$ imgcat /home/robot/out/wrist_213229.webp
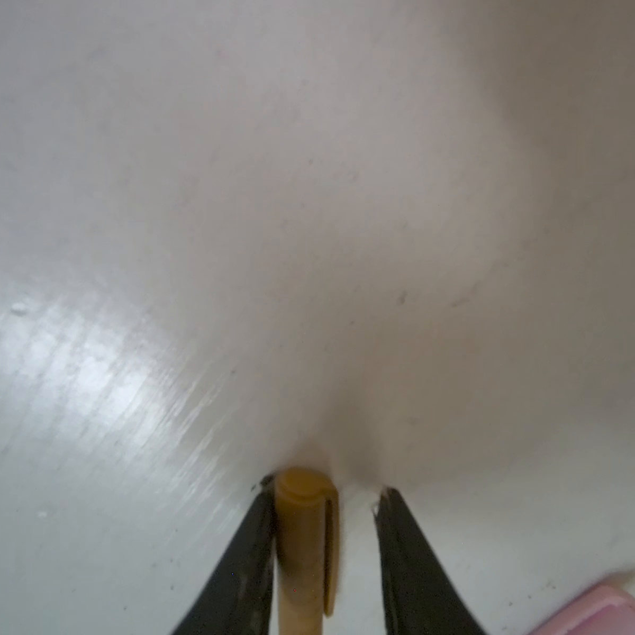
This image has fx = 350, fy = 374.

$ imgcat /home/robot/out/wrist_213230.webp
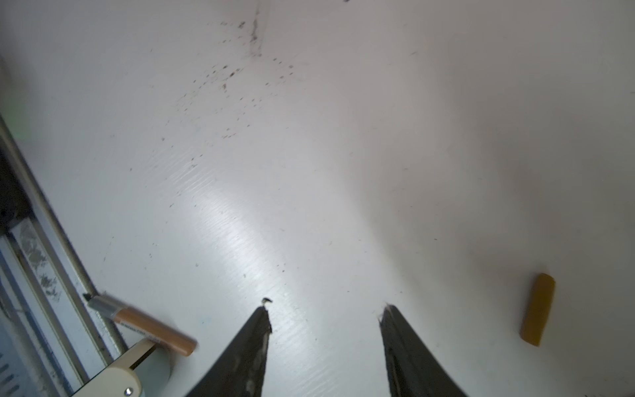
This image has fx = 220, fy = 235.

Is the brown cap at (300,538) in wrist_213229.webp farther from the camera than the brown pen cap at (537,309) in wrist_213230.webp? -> No
